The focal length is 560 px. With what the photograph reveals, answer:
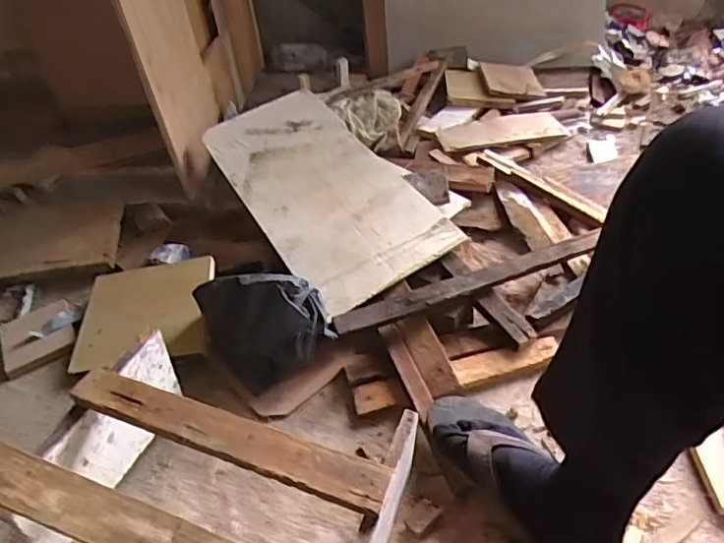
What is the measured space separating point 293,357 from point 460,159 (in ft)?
1.892

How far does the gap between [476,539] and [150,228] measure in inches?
32.86

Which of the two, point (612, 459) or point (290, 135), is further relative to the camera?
point (290, 135)

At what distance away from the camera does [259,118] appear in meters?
1.163

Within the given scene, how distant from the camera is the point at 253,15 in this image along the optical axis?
1.630m

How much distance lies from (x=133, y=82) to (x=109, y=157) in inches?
7.38

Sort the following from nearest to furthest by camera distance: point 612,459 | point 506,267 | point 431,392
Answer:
point 612,459 → point 431,392 → point 506,267

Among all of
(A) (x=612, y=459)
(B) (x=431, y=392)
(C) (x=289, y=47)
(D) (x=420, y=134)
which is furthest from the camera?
(C) (x=289, y=47)

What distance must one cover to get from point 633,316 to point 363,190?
25.26 inches

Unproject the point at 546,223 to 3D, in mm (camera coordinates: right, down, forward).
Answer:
(337, -87, 1028)

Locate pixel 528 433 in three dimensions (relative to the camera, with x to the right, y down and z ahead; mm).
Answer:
(225, 219, 760)

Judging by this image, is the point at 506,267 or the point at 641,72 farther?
the point at 641,72

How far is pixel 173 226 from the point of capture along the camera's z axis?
1.110 metres

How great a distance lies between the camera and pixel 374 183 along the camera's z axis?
3.370 ft

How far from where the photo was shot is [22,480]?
54.9 centimetres

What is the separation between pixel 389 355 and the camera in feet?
2.751

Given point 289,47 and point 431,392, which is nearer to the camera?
point 431,392

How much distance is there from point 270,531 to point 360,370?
25.1 cm

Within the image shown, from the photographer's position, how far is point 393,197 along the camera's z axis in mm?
1009

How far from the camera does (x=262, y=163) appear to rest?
1095 mm

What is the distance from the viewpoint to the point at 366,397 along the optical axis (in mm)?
803

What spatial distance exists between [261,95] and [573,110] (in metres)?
0.948

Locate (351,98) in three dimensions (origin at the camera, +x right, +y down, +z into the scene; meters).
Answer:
(-0.023, -0.380, 1.238)
